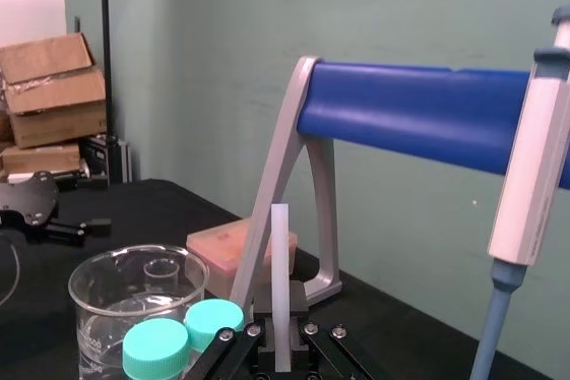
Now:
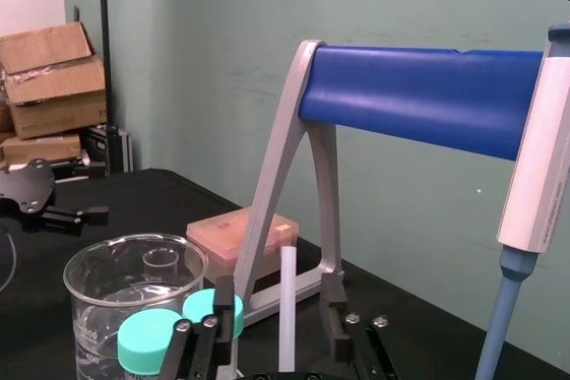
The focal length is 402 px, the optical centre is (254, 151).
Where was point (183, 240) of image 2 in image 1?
[184, 251]
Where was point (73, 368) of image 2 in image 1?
[76, 377]
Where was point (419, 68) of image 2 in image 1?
[413, 86]
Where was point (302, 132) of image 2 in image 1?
[300, 145]
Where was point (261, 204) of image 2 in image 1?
[260, 215]
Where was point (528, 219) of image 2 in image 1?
[517, 233]
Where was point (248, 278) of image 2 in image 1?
[247, 289]
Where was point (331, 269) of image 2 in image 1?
[329, 280]
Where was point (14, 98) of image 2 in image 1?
[14, 107]
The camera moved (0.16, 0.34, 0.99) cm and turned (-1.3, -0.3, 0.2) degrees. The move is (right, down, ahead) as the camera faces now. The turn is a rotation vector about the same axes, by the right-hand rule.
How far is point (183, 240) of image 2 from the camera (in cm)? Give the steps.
Match in image 1: (184, 251)
Lens distortion: small
Without the rotation = (184, 251) rotated by (1.3, 0.3, -0.2) degrees = (187, 242)
Shift in x = 187 - 183 = 4 px, too small to triangulate
Depth: about 31.0 cm
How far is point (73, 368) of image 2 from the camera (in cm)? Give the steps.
Match in image 1: (76, 377)
Lens distortion: small
Without the rotation = (76, 377) rotated by (1.3, 0.3, -0.2) degrees = (81, 365)
Shift in x = 81 - 73 = 8 px, too small to triangulate
Depth: about 33.1 cm
